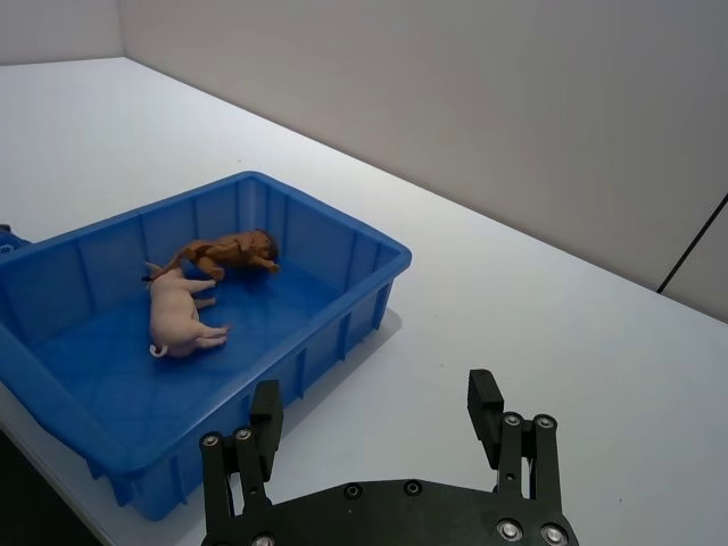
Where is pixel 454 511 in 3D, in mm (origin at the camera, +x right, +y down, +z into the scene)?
(22, 56, 105)

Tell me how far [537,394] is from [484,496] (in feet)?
0.88

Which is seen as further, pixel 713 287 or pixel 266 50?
pixel 266 50

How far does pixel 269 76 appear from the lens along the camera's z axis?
2.248 ft

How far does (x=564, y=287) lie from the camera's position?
47.5 centimetres

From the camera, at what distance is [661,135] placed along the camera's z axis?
0.44 meters

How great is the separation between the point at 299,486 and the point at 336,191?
37.8 cm

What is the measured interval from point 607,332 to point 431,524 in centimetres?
38.9

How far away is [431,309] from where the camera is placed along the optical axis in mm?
410

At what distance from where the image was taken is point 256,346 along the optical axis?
34.0cm

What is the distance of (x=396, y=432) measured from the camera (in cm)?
30.2

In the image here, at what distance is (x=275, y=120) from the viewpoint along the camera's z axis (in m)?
0.71

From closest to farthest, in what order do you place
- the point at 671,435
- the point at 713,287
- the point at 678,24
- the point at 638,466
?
1. the point at 638,466
2. the point at 671,435
3. the point at 678,24
4. the point at 713,287

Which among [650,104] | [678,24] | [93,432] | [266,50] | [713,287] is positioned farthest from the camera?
[266,50]

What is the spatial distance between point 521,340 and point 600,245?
0.672 feet

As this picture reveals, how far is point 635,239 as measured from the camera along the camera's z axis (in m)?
0.49

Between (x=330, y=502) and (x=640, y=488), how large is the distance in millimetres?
284

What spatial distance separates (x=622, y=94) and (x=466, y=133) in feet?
0.56

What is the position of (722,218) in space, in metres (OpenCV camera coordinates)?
(0.359, -0.054, 0.441)

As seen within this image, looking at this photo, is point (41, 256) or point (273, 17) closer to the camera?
point (41, 256)

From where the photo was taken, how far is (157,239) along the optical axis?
0.35m

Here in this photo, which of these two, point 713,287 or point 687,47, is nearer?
point 687,47

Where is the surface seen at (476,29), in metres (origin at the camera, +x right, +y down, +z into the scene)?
(0.128, -0.274, 0.497)
